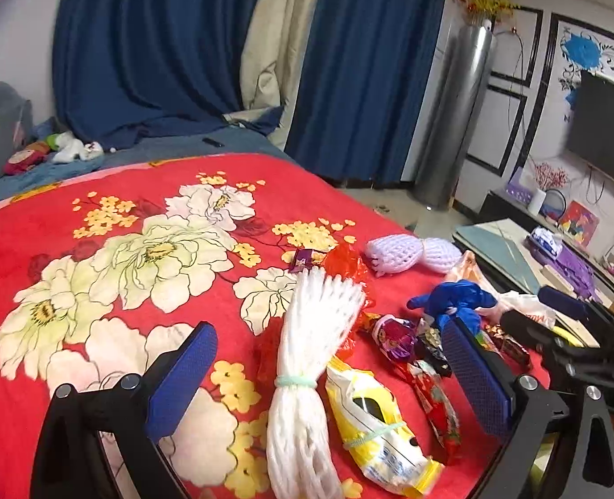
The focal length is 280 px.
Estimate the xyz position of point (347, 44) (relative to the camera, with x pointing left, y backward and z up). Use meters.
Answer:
(-0.243, -1.463, 1.387)

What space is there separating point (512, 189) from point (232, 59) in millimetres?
2268

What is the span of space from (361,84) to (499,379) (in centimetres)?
206.2

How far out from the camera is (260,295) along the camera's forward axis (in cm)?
25.2

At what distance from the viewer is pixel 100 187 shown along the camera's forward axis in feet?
1.175

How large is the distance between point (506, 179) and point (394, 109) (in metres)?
1.178

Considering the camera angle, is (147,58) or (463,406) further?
(147,58)

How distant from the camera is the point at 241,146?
1081mm

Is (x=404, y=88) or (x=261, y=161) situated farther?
(x=404, y=88)

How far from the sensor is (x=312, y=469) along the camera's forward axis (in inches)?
3.94

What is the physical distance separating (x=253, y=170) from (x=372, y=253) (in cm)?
32.5

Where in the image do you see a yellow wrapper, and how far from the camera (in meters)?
[379,430], 0.138 meters

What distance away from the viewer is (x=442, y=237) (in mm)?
1864

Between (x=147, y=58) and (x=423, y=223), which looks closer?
(x=147, y=58)

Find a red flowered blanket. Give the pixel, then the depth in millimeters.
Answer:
(103, 217), 308 millimeters

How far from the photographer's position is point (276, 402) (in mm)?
126

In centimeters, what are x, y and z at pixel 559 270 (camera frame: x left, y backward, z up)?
(-101.4, -75.5, -8.5)

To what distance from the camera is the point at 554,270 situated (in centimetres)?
73.8

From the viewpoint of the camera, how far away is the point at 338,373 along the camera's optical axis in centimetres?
15.2
